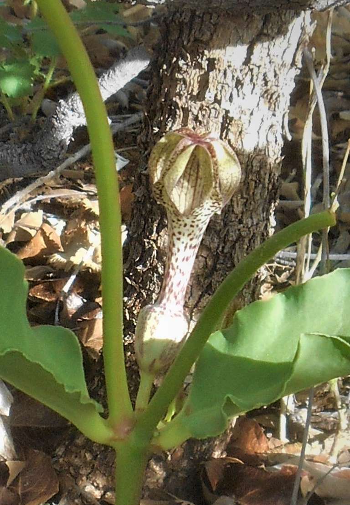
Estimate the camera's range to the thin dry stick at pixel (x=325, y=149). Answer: 11.1 inches
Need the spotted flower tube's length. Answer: 2.7 inches
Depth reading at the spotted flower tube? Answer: 9.2 inches
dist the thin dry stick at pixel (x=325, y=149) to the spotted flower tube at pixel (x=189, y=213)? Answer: 2.7 inches
